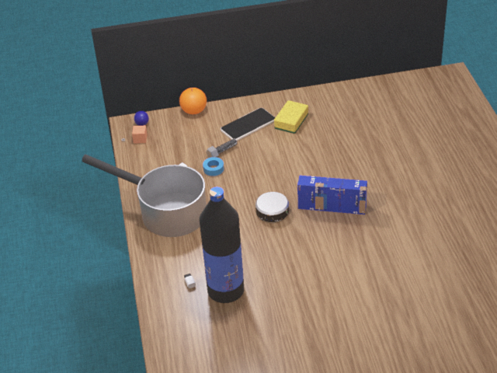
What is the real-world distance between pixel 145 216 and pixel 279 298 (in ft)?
1.35

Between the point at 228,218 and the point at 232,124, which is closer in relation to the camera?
the point at 228,218

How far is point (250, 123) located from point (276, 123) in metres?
0.08

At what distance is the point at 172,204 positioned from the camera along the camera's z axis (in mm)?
2576

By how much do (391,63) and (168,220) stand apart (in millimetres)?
1098

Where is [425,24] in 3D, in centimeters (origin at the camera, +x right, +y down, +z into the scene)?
(55.6, -50.7, 311.6)

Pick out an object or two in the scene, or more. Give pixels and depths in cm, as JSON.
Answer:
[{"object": "pot", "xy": [165, 195], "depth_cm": 260.4}]

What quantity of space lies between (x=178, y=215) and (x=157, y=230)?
0.267ft

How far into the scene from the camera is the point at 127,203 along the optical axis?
2.60 m

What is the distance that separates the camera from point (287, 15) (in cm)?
299.7

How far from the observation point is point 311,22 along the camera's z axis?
9.940 feet

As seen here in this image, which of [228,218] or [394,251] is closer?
[228,218]

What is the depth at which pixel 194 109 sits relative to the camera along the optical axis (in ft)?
9.27

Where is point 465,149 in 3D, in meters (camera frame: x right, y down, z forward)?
(0.587, -0.100, 2.689)

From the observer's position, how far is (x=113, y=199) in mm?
3776

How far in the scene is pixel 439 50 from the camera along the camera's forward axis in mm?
3192

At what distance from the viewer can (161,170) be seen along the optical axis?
2.56 metres

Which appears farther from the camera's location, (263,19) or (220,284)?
(263,19)
